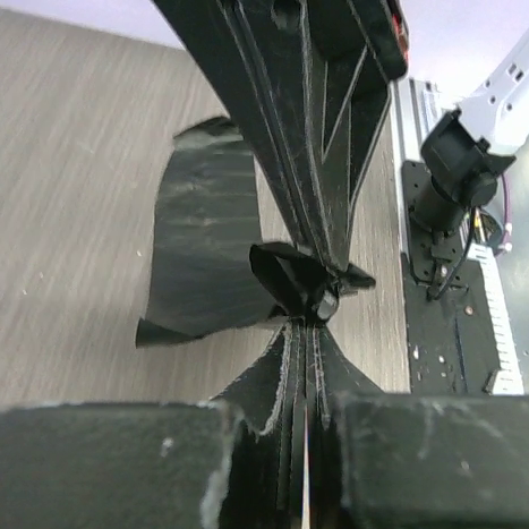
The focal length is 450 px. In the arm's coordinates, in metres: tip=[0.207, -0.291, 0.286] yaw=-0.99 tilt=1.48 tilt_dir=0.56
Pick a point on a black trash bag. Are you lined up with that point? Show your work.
Black trash bag: at (205, 291)
Where the gripper would land, going straight down: (303, 328)
Offset right in the picture ≈ -0.057 m
Offset up in the picture ≈ 0.172 m
Picture right, in the arm's axes = (cos(yaw), sin(yaw)) = (cos(-0.99), sin(-0.99)) = (0.549, -0.836)
Picture up, in the arm's axes = (-sin(yaw), cos(yaw)) = (0.836, 0.549)
Move = offset right × picture right + offset up × picture up = -0.057 × (0.549, -0.836) + 0.172 × (0.836, 0.549) = (0.112, 0.142) m
Goal = tip + move = (0.207, -0.291) + (0.112, 0.142) = (0.319, -0.149) m
Distance to move = √(0.112² + 0.142²) = 0.181 m
Lined up (within 0.02 m)? 0.181 ≥ 0.02, so no
